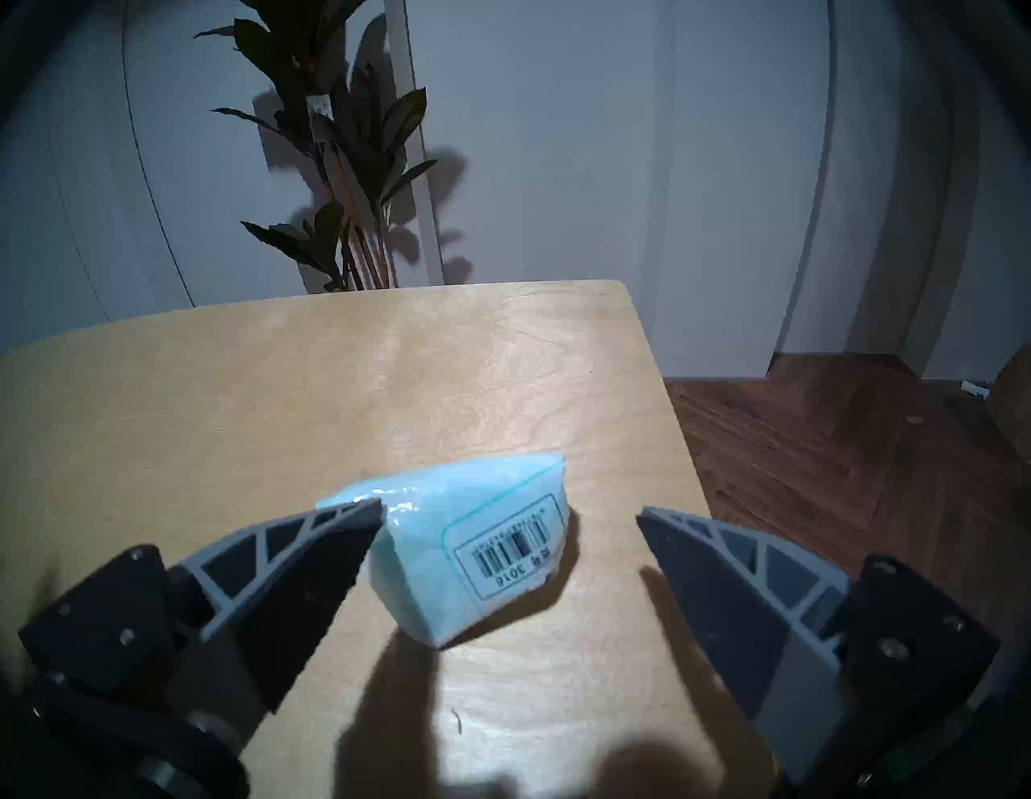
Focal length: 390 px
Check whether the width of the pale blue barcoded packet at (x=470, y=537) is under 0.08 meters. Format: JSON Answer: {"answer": true}
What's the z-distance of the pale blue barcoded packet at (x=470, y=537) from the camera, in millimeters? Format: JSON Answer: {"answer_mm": 121}
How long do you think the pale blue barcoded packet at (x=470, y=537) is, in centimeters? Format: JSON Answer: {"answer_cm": 7}
